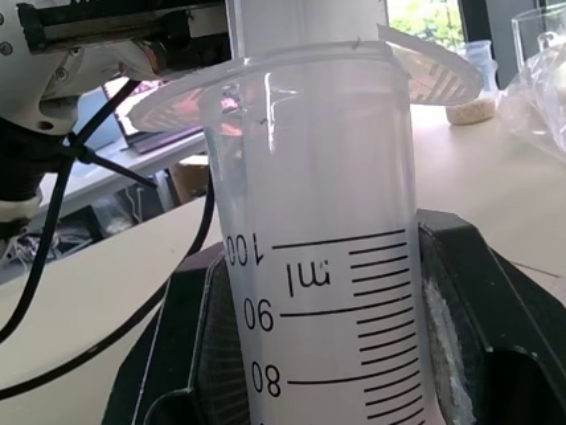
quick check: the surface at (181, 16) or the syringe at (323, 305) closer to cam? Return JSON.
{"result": "syringe at (323, 305)"}
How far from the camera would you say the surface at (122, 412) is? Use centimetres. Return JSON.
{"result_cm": 6.1}
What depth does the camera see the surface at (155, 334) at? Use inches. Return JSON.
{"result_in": 2.8}
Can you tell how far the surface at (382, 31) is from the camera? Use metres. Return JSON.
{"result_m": 0.083}
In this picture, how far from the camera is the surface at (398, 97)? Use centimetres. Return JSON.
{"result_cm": 8.4}
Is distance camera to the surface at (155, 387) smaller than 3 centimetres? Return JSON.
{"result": false}
